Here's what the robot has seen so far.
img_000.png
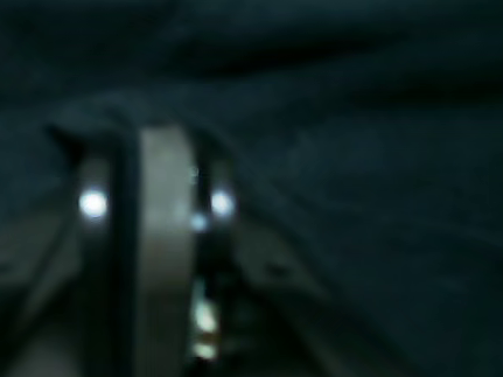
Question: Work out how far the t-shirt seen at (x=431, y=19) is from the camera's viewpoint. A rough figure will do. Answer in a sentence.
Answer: Measured from the camera, the t-shirt seen at (x=431, y=19) is 16 cm away.

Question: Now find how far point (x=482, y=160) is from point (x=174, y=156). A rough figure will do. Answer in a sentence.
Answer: The distance from point (x=174, y=156) to point (x=482, y=160) is 9 cm.

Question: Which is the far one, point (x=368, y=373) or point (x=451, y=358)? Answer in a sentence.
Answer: Of point (x=368, y=373) and point (x=451, y=358), the camera is farther from point (x=451, y=358).

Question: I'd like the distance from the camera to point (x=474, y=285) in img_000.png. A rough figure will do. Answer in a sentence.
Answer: Along the camera's viewing axis, point (x=474, y=285) in img_000.png is 15 cm out.

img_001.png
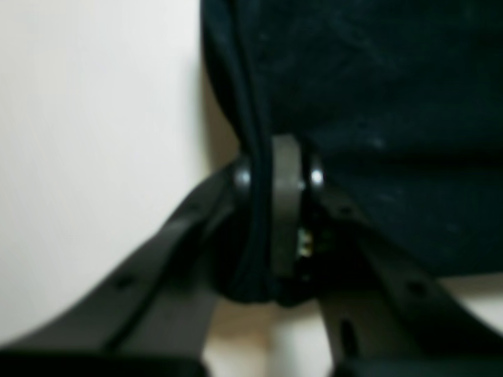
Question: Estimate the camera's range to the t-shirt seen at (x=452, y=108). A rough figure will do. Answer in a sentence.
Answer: The t-shirt seen at (x=452, y=108) has a depth from the camera of 14 cm.

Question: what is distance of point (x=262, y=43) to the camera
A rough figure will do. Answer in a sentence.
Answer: The camera sees point (x=262, y=43) at a depth of 13 cm.

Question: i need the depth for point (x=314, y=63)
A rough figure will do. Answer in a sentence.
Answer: Point (x=314, y=63) has a depth from the camera of 14 cm.

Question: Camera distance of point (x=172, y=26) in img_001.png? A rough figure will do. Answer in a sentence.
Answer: The distance from the camera to point (x=172, y=26) in img_001.png is 15 cm.

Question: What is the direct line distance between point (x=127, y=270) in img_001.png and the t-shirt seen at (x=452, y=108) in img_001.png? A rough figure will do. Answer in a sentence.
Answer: Point (x=127, y=270) in img_001.png and the t-shirt seen at (x=452, y=108) in img_001.png are 14 cm apart.

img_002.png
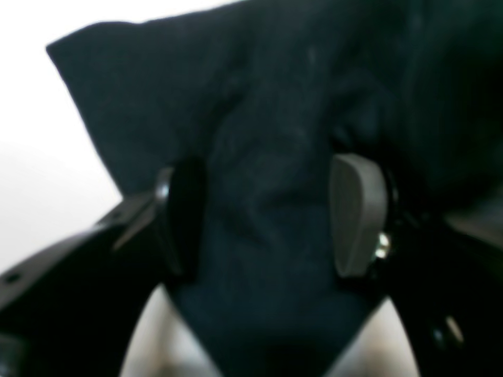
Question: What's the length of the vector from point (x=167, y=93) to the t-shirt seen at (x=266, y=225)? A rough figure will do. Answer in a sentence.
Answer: The distance of point (x=167, y=93) from the t-shirt seen at (x=266, y=225) is about 6 cm.

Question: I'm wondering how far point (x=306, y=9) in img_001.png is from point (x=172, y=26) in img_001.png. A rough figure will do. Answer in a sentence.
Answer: Point (x=172, y=26) in img_001.png and point (x=306, y=9) in img_001.png sit about 6 cm from each other.

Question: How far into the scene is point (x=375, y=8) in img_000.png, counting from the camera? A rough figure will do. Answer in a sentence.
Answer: From the lens, point (x=375, y=8) in img_000.png is about 15 cm away.

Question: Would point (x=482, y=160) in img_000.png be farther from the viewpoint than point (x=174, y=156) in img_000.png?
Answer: Yep

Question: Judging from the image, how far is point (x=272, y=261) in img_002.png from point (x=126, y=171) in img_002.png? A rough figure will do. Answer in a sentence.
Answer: The distance of point (x=272, y=261) in img_002.png from point (x=126, y=171) in img_002.png is about 6 cm.

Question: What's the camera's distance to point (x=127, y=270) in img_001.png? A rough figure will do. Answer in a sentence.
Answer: From where the picture was taken, point (x=127, y=270) in img_001.png is about 7 cm away.

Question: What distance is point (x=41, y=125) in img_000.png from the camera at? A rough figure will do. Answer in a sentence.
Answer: From where the picture was taken, point (x=41, y=125) in img_000.png is about 15 cm away.

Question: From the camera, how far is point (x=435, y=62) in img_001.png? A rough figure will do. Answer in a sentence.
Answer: The camera sees point (x=435, y=62) in img_001.png at a depth of 14 cm.

